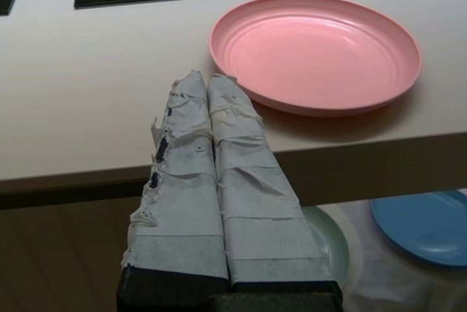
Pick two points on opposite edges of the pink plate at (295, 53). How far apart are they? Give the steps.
Real size ≈ 19.1 cm
Endpoints: (209, 46), (421, 64)
Apparent size = sqrt((421 - 209)^2 + (64 - 46)^2) = 213 px
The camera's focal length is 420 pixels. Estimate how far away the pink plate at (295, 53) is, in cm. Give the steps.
Distance = focal length * real size / apparent size = 420 * 19.1 / 213 = 37.7 cm
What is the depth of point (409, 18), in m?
0.474
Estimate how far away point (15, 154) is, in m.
0.349
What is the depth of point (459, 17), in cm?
47.1
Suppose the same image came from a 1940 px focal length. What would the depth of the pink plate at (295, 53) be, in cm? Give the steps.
Distance = focal length * real size / apparent size = 1940 * 19.1 / 213 = 174.0 cm
